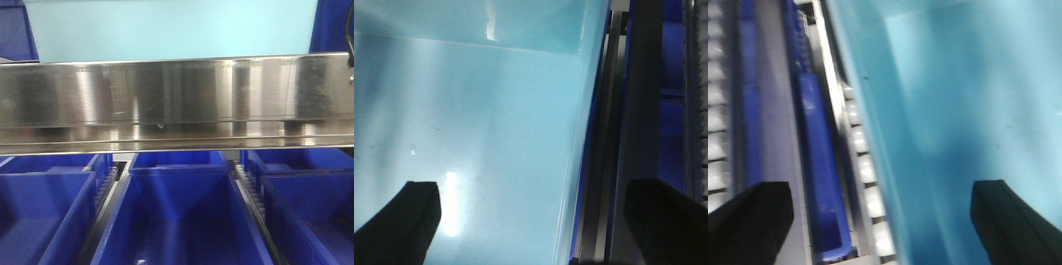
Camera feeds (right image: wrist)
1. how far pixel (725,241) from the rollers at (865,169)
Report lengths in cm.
19.1 centimeters.
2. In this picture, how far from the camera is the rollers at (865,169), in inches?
10.5 inches.
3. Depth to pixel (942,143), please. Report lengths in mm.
231 millimeters.
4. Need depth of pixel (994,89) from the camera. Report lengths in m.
0.235 meters.
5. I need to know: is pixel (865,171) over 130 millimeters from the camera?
Yes.
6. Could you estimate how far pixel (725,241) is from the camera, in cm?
7.9 centimeters.
